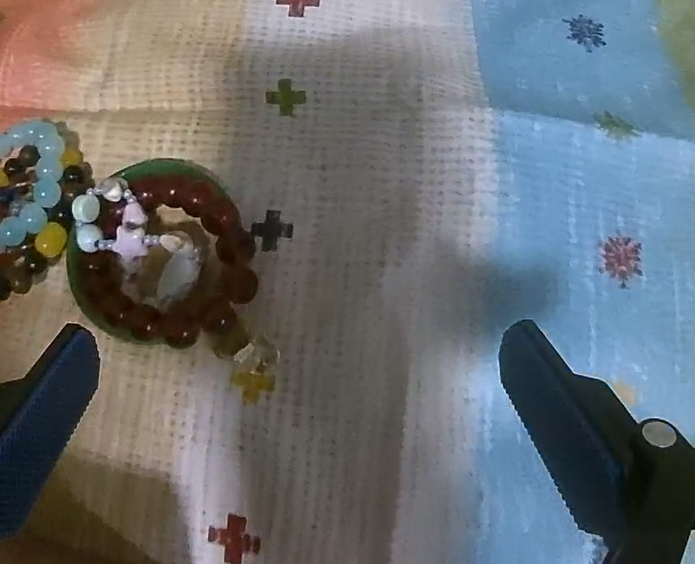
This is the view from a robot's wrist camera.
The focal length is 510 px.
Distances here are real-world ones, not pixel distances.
What's the spatial distance between the point at (367, 259) and the point at (581, 319)?

Just about 84 millimeters.

Tell me the distance from the viewpoint to the point at (564, 389).

Its depth is about 89 millimeters.

Checking: how far is the point at (606, 164) from my camera right now?

188 millimeters from the camera.

